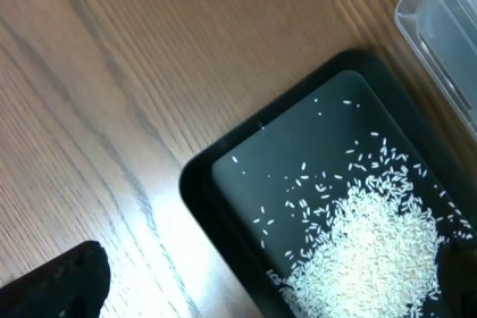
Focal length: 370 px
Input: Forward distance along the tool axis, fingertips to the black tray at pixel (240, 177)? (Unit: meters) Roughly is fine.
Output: I'd say 0.20 metres.
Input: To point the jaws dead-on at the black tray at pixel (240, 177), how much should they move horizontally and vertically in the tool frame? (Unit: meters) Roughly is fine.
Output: It's 0.03 metres to the left and 0.11 metres down in the gripper's frame.
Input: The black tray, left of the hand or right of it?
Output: That's left.
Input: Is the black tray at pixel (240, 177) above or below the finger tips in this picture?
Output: The black tray at pixel (240, 177) appears above the finger tips in the picture.
